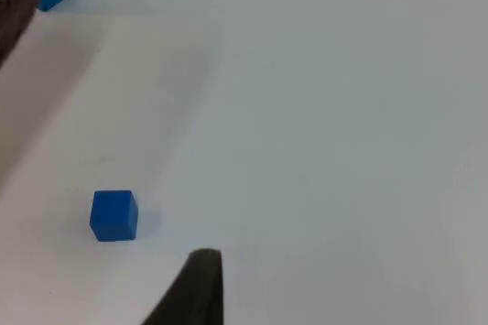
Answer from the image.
The small blue block at (113,213) width? Round it. 4 centimeters
